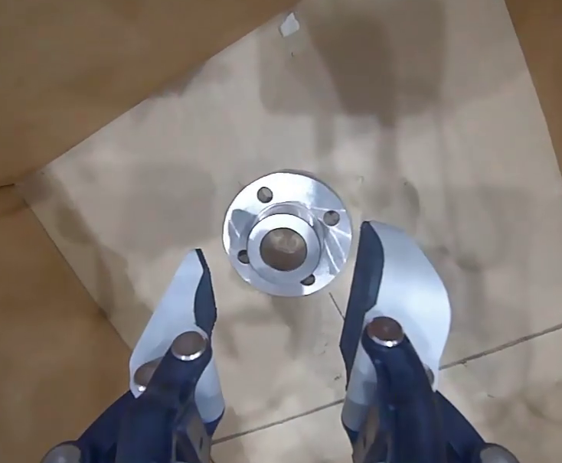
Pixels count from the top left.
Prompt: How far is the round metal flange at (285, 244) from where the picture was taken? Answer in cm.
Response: 16.0 cm

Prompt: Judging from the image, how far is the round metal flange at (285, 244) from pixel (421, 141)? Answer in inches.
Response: 2.9 in

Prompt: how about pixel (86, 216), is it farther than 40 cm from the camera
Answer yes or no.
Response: No

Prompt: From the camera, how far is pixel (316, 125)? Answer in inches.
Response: 6.2 in

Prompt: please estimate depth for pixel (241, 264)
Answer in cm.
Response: 17.2 cm

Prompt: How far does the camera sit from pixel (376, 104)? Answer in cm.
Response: 15.1 cm

